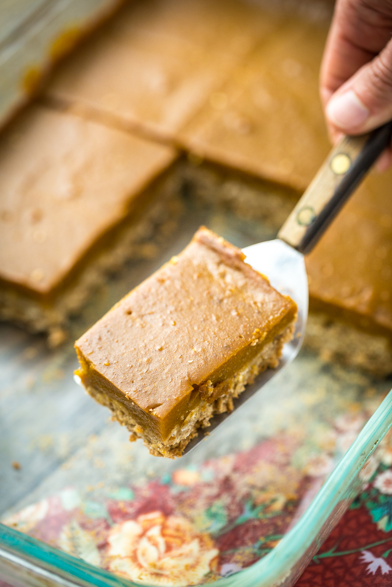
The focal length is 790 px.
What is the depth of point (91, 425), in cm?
34.1
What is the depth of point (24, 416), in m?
0.345
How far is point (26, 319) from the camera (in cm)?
37.5
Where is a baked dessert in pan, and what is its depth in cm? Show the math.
Position in the image: (184, 344)
Endpoints: (112, 411), (258, 273)
Span in pixels = √((258 - 112)² + (411 - 273)²) = 201 px
Physical span ≈ 6.6 cm
Depth = focal length · physical span / span in pixels = 790 · 6.6 / 201 = 25.9 cm
